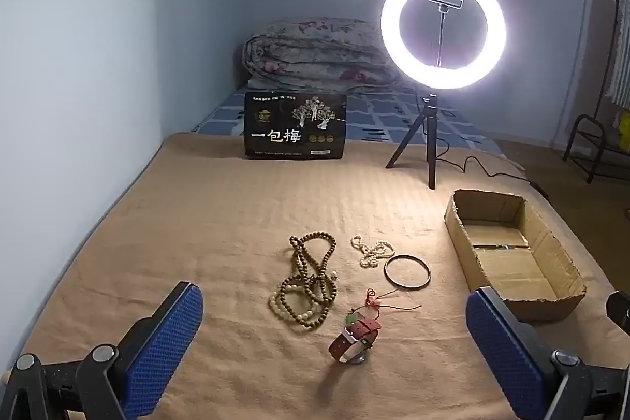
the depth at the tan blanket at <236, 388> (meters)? approx. 0.286 meters
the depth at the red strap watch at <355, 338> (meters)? approx. 0.301 meters
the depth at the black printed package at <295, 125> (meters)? approx. 0.711 meters
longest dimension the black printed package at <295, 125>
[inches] approx. 9.2 inches
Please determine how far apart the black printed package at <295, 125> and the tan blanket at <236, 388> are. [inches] approx. 22.1 inches
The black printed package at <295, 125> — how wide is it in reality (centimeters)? approx. 15.4 centimeters
